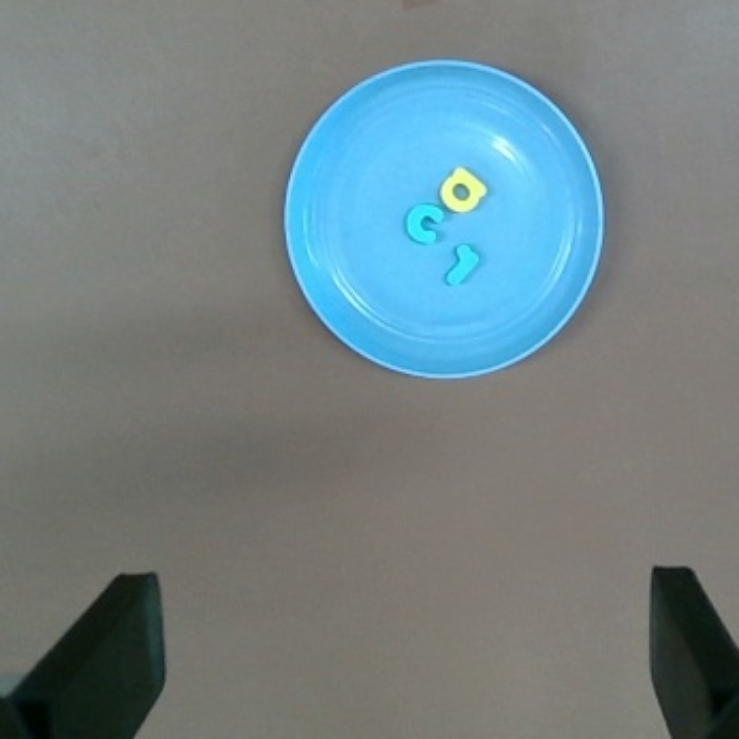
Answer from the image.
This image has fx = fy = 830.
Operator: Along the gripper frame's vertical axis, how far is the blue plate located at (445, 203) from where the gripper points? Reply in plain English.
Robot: For the arm to point straight at the blue plate located at (445, 203), its up/down shift in gripper coordinates is 0.08 m up.
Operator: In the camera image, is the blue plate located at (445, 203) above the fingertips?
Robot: Yes.
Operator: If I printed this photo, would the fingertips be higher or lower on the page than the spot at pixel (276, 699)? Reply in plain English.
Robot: In the photo, the fingertips appear higher than the spot at pixel (276, 699).
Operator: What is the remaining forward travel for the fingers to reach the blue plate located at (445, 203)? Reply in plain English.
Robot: Along the gripper's pointing direction, the blue plate located at (445, 203) lies ahead of the fingertips by 0.37 m.
